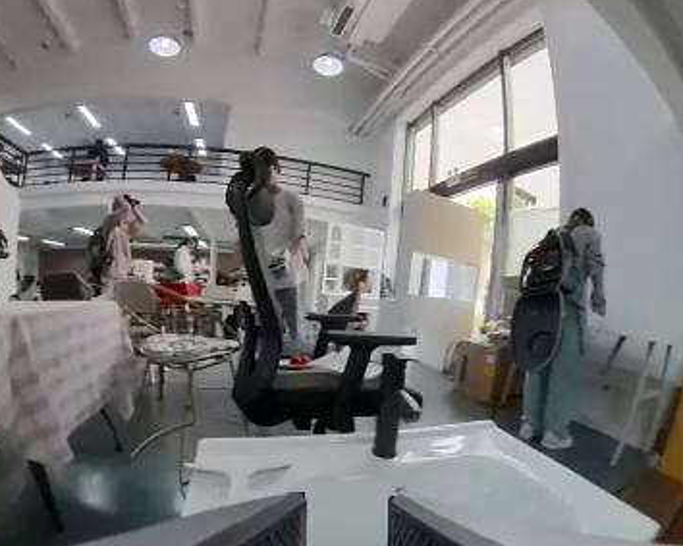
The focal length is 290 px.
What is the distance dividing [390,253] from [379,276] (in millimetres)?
511

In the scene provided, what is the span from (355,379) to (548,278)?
4.901 ft

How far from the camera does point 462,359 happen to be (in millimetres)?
2431

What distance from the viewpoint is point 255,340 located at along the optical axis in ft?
2.934

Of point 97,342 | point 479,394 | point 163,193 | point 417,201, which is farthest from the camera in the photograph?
point 163,193

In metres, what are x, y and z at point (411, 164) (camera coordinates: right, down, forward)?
(1.403, -2.241, 6.006)

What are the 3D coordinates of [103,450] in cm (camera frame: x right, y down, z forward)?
(-109.2, 71.3, 91.8)

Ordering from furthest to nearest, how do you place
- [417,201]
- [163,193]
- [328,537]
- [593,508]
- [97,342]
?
[163,193], [417,201], [97,342], [593,508], [328,537]

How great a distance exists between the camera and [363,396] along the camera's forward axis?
776 mm

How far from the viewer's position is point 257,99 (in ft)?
20.258

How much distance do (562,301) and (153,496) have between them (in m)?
2.175

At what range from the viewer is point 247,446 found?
39.9 cm

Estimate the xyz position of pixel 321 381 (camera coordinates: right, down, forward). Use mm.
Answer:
(-61, 314, 809)

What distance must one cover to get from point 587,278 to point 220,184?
20.011 feet

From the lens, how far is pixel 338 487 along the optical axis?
322mm

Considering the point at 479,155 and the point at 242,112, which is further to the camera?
the point at 242,112

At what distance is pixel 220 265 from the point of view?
6097 mm

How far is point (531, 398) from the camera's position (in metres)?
1.499

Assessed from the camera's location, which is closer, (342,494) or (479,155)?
(342,494)

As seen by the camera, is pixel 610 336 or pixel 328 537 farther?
pixel 610 336

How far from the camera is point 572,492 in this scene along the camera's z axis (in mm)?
298

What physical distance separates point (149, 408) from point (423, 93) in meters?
6.192

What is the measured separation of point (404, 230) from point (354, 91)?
5.157 metres
